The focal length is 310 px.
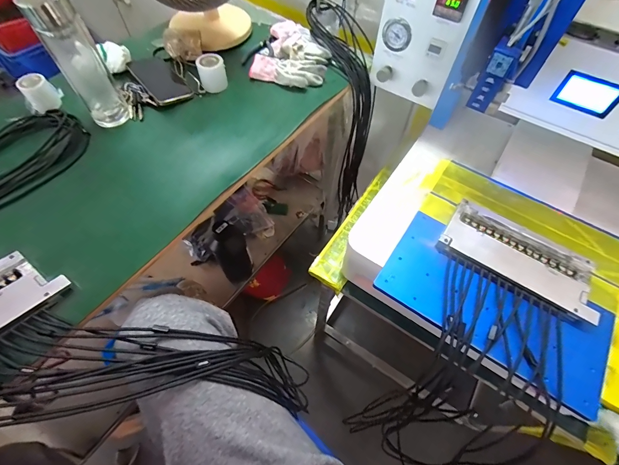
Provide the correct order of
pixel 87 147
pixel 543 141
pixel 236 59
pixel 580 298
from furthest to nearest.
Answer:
pixel 236 59 → pixel 543 141 → pixel 87 147 → pixel 580 298

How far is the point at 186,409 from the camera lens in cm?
37.9

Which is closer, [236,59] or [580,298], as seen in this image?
[580,298]

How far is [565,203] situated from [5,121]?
999mm

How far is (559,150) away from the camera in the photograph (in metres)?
0.62

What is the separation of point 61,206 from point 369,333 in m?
0.95

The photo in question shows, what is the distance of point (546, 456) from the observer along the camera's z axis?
0.88 meters

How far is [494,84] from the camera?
40.2 centimetres

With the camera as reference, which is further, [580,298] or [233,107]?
[233,107]

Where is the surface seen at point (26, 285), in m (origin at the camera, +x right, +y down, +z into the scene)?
(-0.368, 0.069, 0.407)

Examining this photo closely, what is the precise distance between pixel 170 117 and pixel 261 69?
0.715 feet

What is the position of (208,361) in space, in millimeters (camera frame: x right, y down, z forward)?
(-129, 165, 401)

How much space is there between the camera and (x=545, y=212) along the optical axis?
1.724 ft

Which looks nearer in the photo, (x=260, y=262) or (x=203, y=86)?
(x=203, y=86)

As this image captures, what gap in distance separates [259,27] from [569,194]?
0.78m

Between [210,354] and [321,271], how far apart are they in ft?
0.96

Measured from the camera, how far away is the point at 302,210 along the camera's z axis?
3.407 ft

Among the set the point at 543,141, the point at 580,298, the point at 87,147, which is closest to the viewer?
the point at 580,298

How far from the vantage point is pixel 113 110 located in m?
0.58

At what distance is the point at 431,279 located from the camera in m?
0.46

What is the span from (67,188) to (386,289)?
55.1 cm

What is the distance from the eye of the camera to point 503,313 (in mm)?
418

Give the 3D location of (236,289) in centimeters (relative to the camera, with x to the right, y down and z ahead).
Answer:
(-20.8, 16.2, 89.2)
